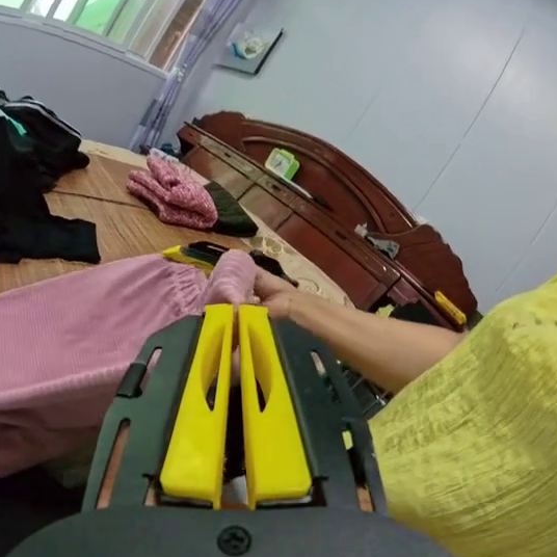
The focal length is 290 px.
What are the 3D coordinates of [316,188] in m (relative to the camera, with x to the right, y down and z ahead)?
(0.362, -0.830, 2.665)

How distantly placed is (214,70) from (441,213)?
11.015 feet

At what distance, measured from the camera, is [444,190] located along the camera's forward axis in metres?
2.190

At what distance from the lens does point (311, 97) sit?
2.754 metres

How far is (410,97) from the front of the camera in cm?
226.6

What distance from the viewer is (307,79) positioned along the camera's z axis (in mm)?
2768

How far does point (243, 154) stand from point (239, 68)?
4.724 feet

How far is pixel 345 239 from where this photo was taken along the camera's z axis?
2.290 meters

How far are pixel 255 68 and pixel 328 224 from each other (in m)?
2.317

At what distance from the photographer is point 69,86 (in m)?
2.287

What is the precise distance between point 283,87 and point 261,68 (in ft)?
1.623

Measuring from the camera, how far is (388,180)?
2.423 metres

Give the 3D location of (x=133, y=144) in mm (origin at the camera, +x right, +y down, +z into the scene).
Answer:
(-1828, -1814, 3340)

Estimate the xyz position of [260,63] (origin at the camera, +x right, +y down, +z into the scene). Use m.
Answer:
(-0.122, -2.592, 3.032)

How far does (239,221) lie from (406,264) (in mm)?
1353

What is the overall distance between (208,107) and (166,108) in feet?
1.839

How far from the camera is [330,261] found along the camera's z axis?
226.7 centimetres

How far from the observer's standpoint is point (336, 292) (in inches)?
79.25
